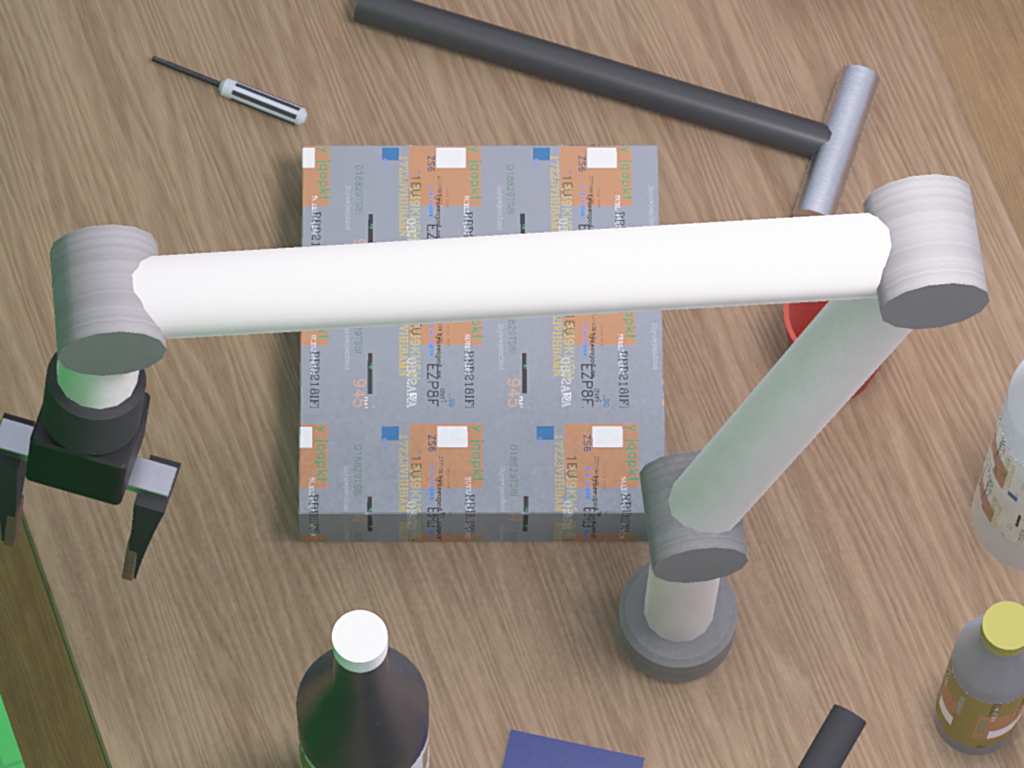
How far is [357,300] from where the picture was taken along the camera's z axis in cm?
219.4

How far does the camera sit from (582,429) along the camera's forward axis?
2.665 meters

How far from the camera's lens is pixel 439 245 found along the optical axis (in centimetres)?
219.8

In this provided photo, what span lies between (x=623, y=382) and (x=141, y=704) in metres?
0.360

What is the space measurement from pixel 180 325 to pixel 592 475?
50.3 centimetres

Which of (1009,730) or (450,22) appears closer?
(1009,730)

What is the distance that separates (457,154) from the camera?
107.79 inches

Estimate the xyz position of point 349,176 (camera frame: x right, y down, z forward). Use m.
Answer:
(-0.103, -0.132, 2.730)

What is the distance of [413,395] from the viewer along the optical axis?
8.766 ft

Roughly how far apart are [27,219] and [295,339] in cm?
19.3

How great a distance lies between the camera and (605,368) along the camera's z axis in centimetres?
268.2

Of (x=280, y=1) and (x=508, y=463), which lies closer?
(x=508, y=463)

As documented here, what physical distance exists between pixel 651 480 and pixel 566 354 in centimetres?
21.9

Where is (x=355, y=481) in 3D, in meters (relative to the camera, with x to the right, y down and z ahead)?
(-0.097, 0.060, 2.649)

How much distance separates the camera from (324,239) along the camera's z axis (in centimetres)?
271.3

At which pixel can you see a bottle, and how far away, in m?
[362,702], 2.396 m

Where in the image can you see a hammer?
[657, 92]

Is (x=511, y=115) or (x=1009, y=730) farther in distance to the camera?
(x=511, y=115)

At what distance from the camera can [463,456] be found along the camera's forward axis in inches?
104.59
